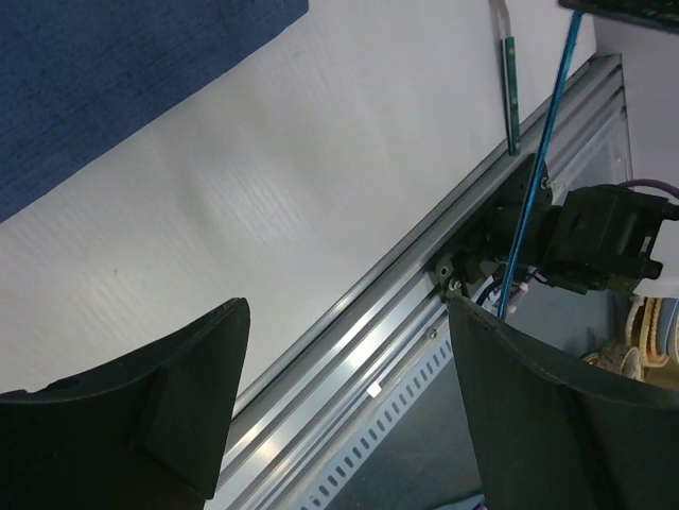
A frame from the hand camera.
Tell me the distance between the fork near (510, 94) and the bare table near (319, 180). (Unit: meters)
Somewhere around 0.232 metres.
Give me the range from the camera to point (528, 48). (Unit: meters)
Roughly 0.421 metres from the viewpoint.
Is the distance from the camera to the bare table near (319, 180) greater than the distance to the rail near (351, 352)?
no
How much distance separates the camera from the fork near (510, 94), in meters?
0.405 metres from the camera.
